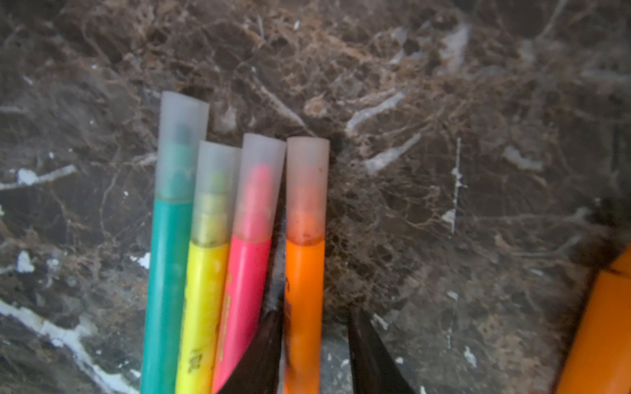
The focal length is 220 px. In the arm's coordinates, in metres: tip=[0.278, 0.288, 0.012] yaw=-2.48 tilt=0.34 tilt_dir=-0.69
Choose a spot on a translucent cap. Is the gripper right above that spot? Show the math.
Translucent cap: pixel (307, 181)
Where the gripper would land: (315, 321)
Gap right in the image ≈ -0.003 m
Gap up in the image ≈ 0.057 m
Image right, in the arm's axes = (cos(yaw), sin(yaw)) = (cos(-2.48), sin(-2.48)) = (-0.789, -0.614)
Image up, in the arm's axes = (-sin(yaw), cos(yaw)) = (0.614, -0.789)
Move = gap right × image right + gap up × image up = -0.003 × (-0.789, -0.614) + 0.057 × (0.614, -0.789) = (0.037, -0.043) m
New position = tip + move = (0.278, 0.288) + (0.037, -0.043) = (0.315, 0.245) m
Distance to move = √(0.037² + (-0.043)²) = 0.057 m
Lined up (within 0.02 m)? 0.057 ≥ 0.02, so no
